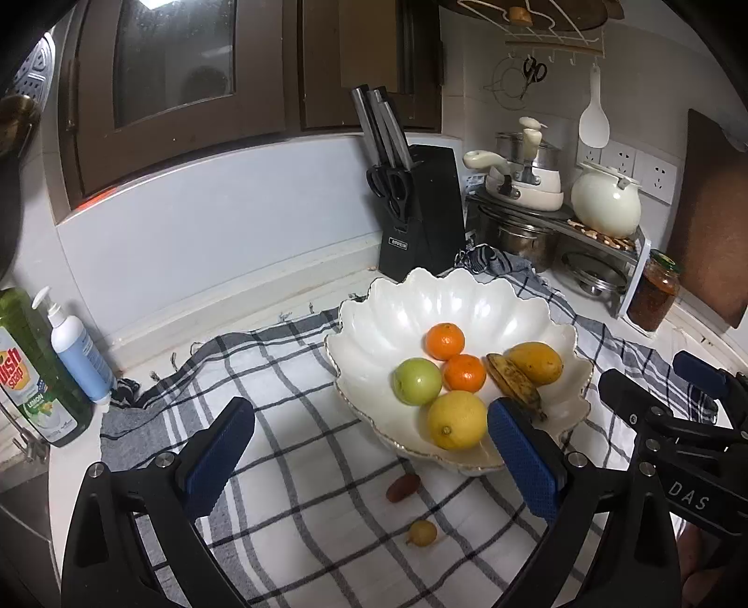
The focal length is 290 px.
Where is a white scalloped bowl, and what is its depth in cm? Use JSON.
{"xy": [383, 330], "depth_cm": 36.1}
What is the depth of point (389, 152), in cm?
36.7
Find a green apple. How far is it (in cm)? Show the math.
Position in the image: (416, 379)
Edges: (392, 381), (442, 381)
Size in the image = 442 − 392 = 50 px
True size ≈ 4.9 cm
Distance = focal length × true size / size in the image = 290 × 4.9 / 50 = 28.4 cm
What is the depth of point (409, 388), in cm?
26.8
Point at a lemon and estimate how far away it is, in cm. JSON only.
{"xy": [456, 419], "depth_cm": 21.3}
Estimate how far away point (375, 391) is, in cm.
29.6
